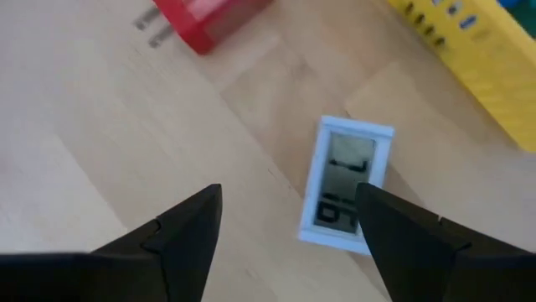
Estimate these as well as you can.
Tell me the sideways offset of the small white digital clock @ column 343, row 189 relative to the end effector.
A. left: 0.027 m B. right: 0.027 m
B
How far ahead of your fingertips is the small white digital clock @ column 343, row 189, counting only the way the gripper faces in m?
0.022 m
